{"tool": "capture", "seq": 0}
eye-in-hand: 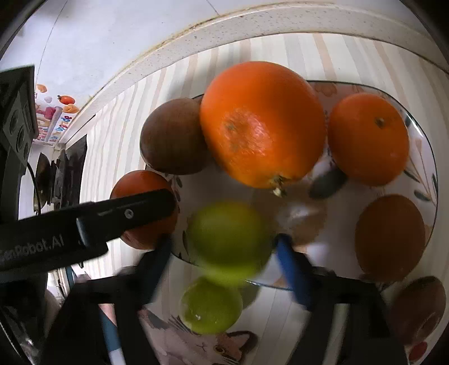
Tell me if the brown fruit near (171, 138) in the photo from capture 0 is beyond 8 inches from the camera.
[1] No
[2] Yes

1

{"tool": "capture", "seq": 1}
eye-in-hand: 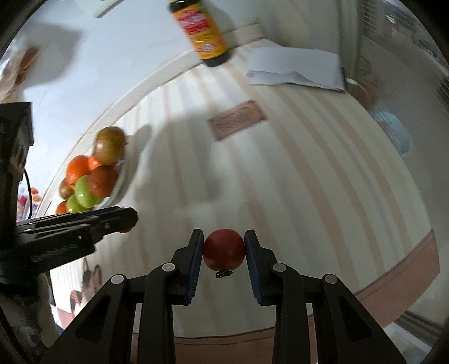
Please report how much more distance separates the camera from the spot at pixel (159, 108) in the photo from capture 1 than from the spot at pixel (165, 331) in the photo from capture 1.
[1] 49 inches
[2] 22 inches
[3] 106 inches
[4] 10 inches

4

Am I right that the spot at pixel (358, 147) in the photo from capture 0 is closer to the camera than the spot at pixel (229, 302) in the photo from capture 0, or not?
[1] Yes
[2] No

1

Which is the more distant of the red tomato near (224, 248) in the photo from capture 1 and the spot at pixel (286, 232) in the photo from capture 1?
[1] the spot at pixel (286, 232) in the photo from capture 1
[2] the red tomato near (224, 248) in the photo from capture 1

1

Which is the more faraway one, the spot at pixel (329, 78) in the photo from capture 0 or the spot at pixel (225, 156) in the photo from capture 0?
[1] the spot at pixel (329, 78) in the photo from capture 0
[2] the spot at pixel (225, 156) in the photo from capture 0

1

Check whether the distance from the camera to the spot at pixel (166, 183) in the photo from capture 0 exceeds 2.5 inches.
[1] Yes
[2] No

1

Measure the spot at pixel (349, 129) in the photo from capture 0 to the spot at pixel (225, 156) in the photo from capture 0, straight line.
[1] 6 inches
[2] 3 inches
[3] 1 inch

2

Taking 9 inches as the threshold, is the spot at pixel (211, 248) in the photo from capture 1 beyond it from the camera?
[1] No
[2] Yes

1

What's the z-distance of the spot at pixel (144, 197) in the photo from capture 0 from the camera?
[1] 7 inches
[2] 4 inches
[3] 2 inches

2

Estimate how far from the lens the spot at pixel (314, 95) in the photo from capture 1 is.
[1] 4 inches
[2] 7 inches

2

